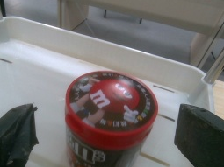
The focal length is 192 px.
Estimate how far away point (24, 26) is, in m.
0.310
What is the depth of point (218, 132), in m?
0.073
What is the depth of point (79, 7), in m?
1.919
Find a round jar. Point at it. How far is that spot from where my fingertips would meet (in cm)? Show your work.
Where the fingertips would meet: at (102, 112), depth ≈ 11.2 cm
Round jar: at (108, 128), depth ≈ 11.3 cm
Ahead = object depth − fingertip depth = 11.3 − 11.2 = 0.1 cm
Right of the fingertips ≈ 0.4 cm
Down from the fingertips ≈ 0.9 cm
Distance = √(ahead² + right² + down²) = √(0.1² + 0.4² + 0.9²) = 1.0 cm
